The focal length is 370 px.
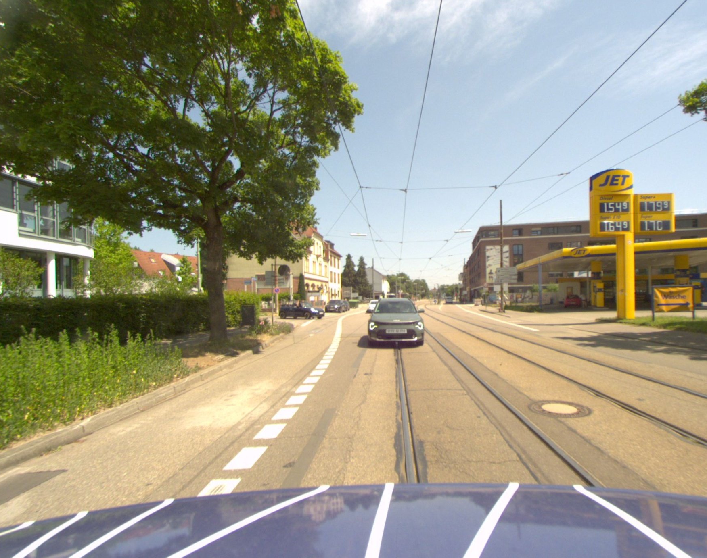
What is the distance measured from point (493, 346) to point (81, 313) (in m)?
12.4

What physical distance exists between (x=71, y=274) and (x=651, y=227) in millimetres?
31172

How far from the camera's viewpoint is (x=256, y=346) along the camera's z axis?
12742 millimetres

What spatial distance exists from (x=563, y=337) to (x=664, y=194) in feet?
35.5

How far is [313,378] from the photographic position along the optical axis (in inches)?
310

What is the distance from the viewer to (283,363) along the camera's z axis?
33.3ft

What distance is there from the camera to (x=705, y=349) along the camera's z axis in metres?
9.62

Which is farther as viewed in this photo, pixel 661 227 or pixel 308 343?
pixel 661 227

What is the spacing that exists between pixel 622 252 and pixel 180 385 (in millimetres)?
20838

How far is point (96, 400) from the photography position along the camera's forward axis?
5.75 meters

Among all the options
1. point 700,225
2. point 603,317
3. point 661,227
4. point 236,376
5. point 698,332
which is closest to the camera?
point 236,376

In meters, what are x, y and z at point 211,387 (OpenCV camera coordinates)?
(-2.88, 2.26, 7.82)

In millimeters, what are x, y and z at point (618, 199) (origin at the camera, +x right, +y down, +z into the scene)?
(13807, -4105, 17987)

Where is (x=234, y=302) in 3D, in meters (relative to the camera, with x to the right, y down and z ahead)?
(-6.31, 1.37, 20.66)

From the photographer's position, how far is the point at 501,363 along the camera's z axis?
28.1ft

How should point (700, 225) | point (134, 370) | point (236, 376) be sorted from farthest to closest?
point (700, 225), point (236, 376), point (134, 370)

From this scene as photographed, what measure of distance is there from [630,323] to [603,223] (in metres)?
5.28

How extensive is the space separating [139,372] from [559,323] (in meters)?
21.1

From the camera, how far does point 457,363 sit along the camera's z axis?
8.70m

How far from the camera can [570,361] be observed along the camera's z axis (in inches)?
343

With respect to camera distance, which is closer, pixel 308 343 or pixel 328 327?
pixel 308 343

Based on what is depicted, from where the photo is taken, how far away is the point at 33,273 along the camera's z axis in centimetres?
1508
